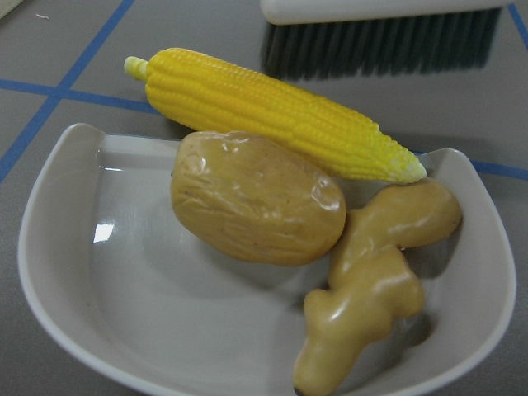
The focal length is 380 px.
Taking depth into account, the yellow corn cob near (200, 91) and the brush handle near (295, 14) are 6.8 cm apart.
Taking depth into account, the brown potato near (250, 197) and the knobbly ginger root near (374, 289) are 7.1 cm apart.
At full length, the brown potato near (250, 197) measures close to 8.7 cm.
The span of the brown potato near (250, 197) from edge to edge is 6.0 cm.
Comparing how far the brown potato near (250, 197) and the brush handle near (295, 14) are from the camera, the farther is the brush handle.
